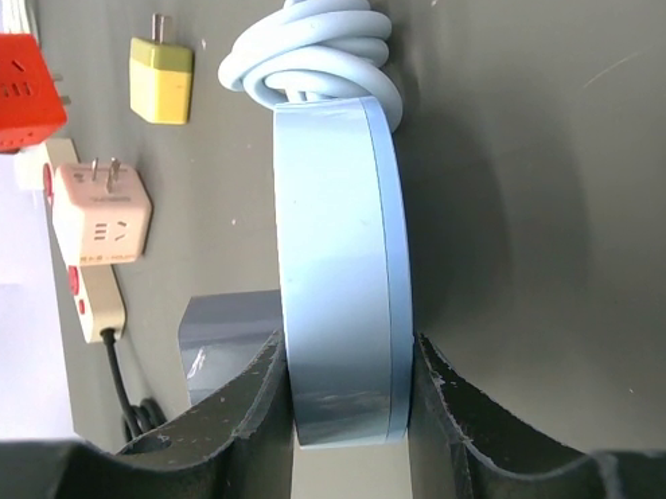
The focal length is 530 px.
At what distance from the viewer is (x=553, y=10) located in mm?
137

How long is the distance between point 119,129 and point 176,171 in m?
0.14

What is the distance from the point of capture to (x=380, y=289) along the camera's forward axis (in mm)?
115

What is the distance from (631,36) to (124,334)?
1.584 feet

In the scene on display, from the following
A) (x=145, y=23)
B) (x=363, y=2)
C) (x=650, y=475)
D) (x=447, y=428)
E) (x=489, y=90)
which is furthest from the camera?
(x=145, y=23)

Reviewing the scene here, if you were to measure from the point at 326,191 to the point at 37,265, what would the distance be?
841 mm

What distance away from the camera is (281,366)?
4.60 inches

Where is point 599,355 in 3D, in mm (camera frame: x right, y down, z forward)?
(70, 28, 132)

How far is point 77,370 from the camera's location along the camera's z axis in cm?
70.6

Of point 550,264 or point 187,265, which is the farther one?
point 187,265

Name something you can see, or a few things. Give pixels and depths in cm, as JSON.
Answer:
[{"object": "disc", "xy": [343, 265], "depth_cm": 11.5}]

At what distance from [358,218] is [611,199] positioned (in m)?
0.07

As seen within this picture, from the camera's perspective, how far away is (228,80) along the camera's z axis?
195 millimetres

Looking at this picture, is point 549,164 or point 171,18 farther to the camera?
point 171,18

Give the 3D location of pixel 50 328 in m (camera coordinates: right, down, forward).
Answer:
(-0.432, 0.122, 0.829)

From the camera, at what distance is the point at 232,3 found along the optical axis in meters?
0.28

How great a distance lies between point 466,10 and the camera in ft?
0.53

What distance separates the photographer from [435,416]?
0.09 metres
